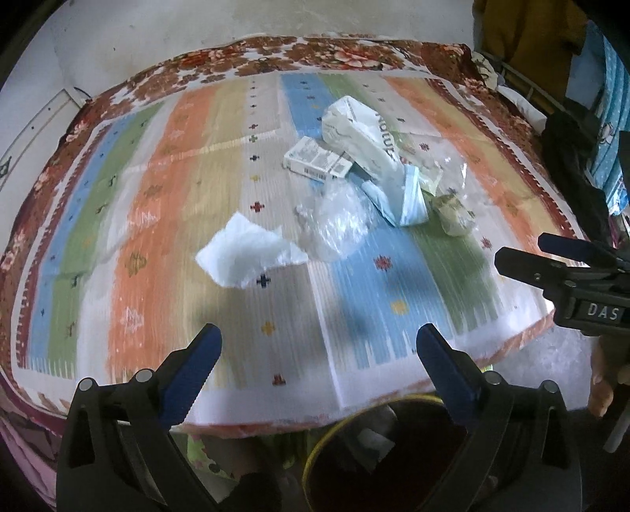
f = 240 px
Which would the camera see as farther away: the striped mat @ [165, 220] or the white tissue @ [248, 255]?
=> striped mat
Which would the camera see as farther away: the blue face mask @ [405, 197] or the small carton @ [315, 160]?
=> small carton
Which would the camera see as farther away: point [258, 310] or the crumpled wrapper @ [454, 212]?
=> crumpled wrapper @ [454, 212]
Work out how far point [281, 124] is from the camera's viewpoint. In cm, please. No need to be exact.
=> 43
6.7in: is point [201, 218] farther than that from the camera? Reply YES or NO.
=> YES
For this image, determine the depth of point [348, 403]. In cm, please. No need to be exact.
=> 21
